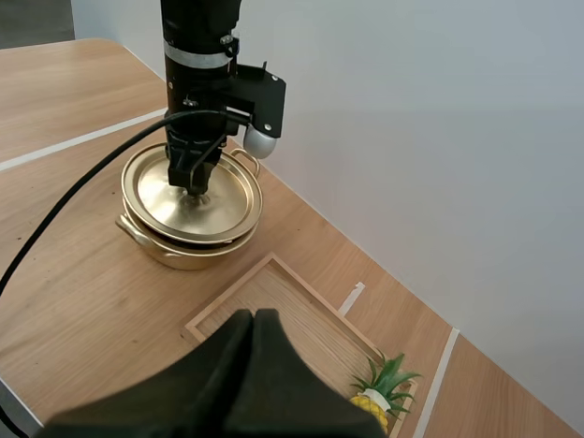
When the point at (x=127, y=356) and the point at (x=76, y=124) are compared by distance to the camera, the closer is the point at (x=127, y=356).
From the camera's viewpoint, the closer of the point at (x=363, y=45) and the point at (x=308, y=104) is the point at (x=363, y=45).
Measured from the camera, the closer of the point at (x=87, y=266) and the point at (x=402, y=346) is the point at (x=87, y=266).
